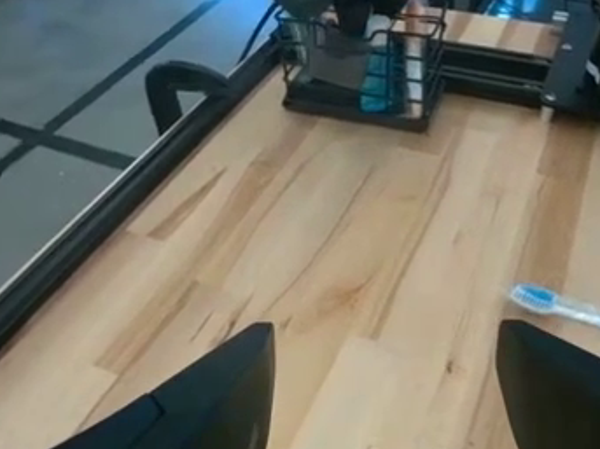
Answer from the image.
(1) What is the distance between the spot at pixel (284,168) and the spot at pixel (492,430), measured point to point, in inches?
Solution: Looks like 12 in.
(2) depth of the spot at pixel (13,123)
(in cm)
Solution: I'd estimate 220 cm.
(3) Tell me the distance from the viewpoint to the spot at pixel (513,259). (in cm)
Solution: The depth is 43 cm.
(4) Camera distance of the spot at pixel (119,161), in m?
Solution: Roughly 1.97 m.
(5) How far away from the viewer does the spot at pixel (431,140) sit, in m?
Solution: Estimated at 0.54 m.
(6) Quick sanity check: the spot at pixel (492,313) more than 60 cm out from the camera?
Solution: no
